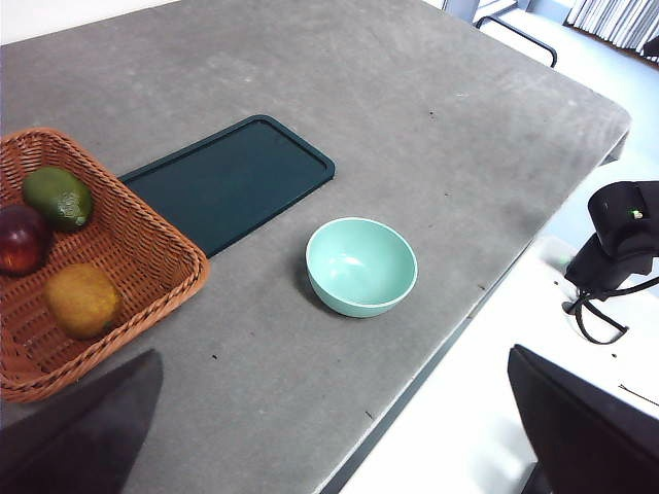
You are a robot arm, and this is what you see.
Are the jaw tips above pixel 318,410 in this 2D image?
yes
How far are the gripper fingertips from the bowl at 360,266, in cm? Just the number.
42.0
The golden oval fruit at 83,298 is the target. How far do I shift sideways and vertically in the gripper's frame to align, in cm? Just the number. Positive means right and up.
(-22.2, -11.5)
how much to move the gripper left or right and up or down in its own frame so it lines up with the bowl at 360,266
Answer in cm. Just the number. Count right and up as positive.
(2.6, -13.9)
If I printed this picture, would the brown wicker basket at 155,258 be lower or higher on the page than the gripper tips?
higher
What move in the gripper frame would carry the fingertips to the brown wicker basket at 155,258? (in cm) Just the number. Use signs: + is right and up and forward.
(-18.6, -10.7, 33.8)
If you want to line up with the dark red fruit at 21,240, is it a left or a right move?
left
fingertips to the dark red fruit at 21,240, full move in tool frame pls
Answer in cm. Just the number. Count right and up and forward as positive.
(-29.3, -7.5, 30.3)
